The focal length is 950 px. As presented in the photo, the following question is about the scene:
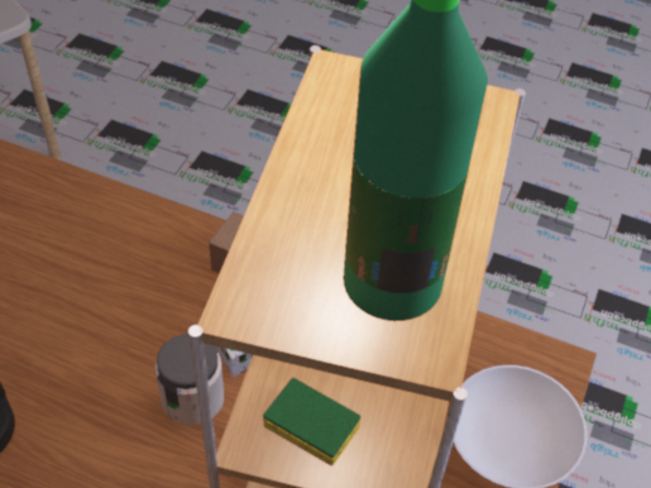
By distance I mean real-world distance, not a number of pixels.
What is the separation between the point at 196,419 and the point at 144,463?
0.284 feet

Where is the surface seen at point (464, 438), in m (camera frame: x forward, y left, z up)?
(1.276, -0.188, -0.263)

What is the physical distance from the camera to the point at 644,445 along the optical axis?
2.156 m

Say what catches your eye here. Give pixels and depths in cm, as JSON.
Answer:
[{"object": "jar", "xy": [183, 382], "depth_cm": 121.3}, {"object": "sponge", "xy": [311, 421], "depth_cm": 98.4}, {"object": "bottle", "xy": [412, 151], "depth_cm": 64.8}, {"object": "bowl", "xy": [520, 427], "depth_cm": 130.2}]

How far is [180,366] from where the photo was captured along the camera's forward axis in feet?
4.030

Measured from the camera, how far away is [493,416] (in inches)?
51.65

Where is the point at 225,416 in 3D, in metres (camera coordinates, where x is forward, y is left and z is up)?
(1.304, 0.136, -0.235)

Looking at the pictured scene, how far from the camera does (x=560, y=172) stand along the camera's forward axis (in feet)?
8.880

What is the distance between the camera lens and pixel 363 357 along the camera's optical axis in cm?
77.9

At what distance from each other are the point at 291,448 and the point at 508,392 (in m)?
0.446

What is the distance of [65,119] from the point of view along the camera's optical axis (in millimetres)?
2762

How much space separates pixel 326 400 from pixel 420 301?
254 mm

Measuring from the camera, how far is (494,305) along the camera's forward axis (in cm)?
239.7

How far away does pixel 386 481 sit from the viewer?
97.1cm
